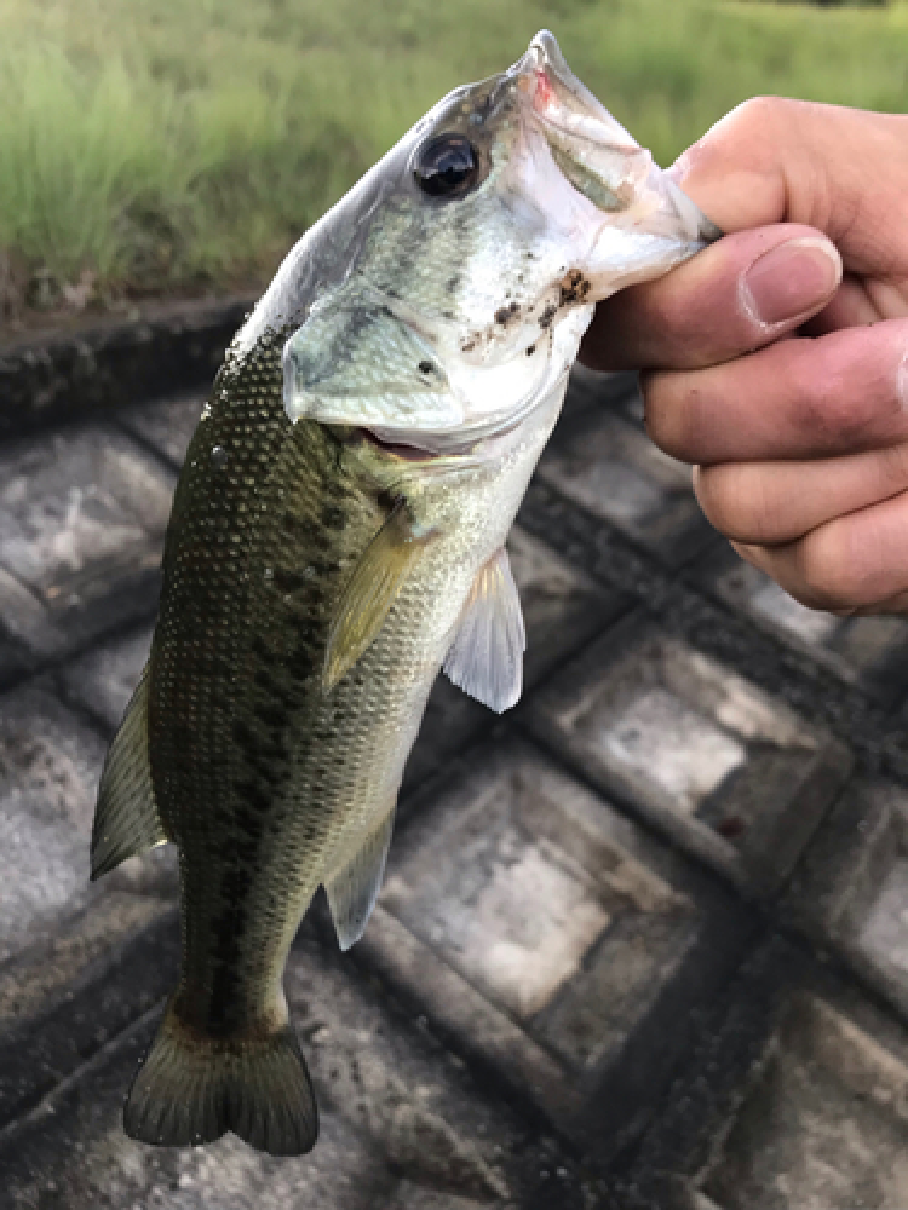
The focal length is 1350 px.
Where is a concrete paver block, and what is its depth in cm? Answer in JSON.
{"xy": [550, 937], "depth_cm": 92.9}
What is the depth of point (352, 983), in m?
0.868
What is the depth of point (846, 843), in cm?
102.7
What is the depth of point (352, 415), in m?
0.556
